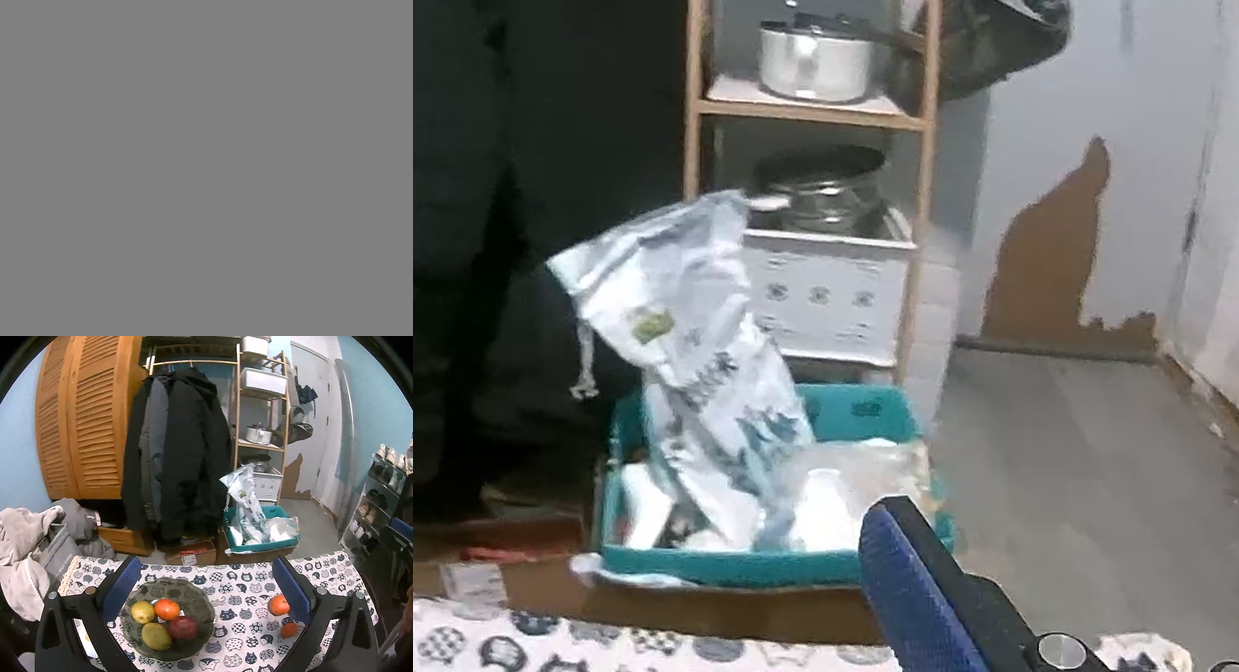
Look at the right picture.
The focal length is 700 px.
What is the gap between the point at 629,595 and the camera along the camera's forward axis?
24.84 inches

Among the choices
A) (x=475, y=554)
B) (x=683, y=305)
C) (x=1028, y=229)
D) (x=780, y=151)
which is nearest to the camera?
(x=683, y=305)

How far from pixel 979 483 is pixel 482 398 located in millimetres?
991

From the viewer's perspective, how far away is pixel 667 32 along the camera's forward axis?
2.826 ft

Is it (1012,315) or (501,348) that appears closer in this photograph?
(501,348)

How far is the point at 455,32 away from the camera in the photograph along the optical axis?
55.8 cm

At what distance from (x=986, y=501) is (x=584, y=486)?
77.5 centimetres

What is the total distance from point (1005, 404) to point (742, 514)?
1.098 m

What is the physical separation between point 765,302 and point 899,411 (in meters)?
0.214

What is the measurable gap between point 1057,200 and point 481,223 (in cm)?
144.3

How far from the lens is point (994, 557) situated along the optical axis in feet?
3.937

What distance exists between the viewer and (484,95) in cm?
59.1

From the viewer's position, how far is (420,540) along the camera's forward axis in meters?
0.857

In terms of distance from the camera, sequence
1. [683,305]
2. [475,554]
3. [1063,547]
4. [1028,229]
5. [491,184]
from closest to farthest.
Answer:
[491,184] < [683,305] < [475,554] < [1063,547] < [1028,229]

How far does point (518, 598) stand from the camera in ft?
2.586

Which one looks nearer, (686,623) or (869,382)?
(686,623)

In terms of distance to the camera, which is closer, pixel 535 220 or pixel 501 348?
pixel 535 220

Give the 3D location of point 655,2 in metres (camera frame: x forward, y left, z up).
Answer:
(0.853, 0.209, 0.451)

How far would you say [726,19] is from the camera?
3.325ft

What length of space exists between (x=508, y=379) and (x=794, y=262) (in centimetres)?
36.5

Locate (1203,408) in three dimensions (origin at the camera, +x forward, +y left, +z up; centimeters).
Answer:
(170.0, -104.5, -19.0)

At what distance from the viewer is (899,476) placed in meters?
0.661

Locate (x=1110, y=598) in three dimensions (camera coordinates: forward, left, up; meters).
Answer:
(1.128, -0.538, -0.449)
